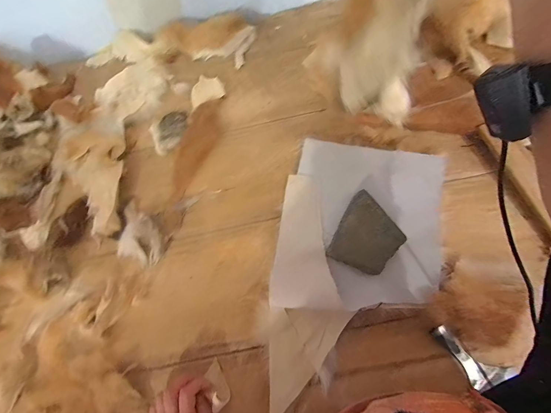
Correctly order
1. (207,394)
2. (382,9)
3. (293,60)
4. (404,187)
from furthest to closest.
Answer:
(293,60) > (404,187) > (207,394) > (382,9)

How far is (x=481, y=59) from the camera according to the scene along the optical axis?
513 millimetres

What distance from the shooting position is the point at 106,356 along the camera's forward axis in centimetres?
44.3

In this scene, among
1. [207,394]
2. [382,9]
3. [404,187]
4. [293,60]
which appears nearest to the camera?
[382,9]

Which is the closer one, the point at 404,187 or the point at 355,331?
the point at 355,331

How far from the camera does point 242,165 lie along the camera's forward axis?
54.2 cm

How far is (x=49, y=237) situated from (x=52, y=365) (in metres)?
0.231

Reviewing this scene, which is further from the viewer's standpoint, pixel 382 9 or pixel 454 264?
pixel 454 264

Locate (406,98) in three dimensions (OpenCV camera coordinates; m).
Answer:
(0.232, -0.192, 0.471)

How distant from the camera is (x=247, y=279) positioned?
47.5cm

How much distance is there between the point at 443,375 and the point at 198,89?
0.701m

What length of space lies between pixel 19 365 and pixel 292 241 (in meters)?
0.505

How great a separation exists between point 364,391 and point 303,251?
231 mm

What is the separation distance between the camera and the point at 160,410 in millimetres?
385

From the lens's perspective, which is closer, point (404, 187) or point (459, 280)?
point (459, 280)

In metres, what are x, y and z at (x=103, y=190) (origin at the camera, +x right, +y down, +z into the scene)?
(-0.344, -0.032, 0.515)

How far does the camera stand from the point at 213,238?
508mm

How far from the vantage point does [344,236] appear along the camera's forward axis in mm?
452

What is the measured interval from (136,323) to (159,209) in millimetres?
210

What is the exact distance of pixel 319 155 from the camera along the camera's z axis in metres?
0.523

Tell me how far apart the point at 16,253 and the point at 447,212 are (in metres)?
0.828

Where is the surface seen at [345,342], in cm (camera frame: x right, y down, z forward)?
(11.6, 22.6, 44.0)

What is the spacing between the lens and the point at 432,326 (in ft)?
1.391
